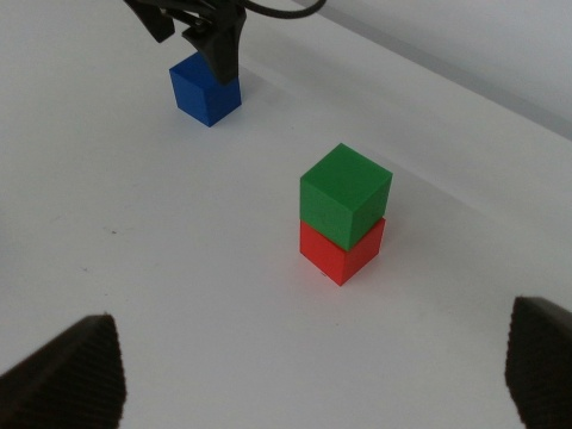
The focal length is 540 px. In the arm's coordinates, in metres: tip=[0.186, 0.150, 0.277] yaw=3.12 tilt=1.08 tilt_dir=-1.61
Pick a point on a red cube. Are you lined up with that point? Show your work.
Red cube: at (342, 253)
Spot straight below the gripper: below the picture
Gap right in the picture: about 0.037 m
Gap up in the picture: about 0.201 m
Picture right, in the arm's axes = (cos(yaw), sin(yaw)) = (cos(3.12), sin(3.12)) = (-1.000, 0.022)
Picture up, in the arm's axes = (-sin(yaw), cos(yaw)) = (-0.022, -1.000)
Move = gap right * picture right + gap up * picture up = 0.037 * (-1.000, 0.022) + 0.201 * (-0.022, -1.000) = (-0.041, -0.200) m
Target = tip + move = (0.186, 0.150) + (-0.041, -0.200) = (0.145, -0.050) m
Length of the move = sqrt((-0.041)^2 + (-0.200)^2) = 0.204 m
Lined up (within 0.02 m)? 0.204 >= 0.02, so no
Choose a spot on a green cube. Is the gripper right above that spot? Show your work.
Green cube: at (346, 193)
Spot straight below the gripper: below the picture
Gap right in the picture: about 0.034 m
Gap up in the picture: about 0.213 m
Picture right, in the arm's axes = (cos(yaw), sin(yaw)) = (cos(3.12), sin(3.12)) = (-1.000, 0.022)
Picture up, in the arm's axes = (-sin(yaw), cos(yaw)) = (-0.022, -1.000)
Move = gap right * picture right + gap up * picture up = 0.034 * (-1.000, 0.022) + 0.213 * (-0.022, -1.000) = (-0.039, -0.212) m
Target = tip + move = (0.186, 0.150) + (-0.039, -0.212) = (0.147, -0.062) m
Length of the move = sqrt((-0.039)^2 + (-0.212)^2) = 0.216 m
Lined up (within 0.02 m)? 0.216 >= 0.02, so no
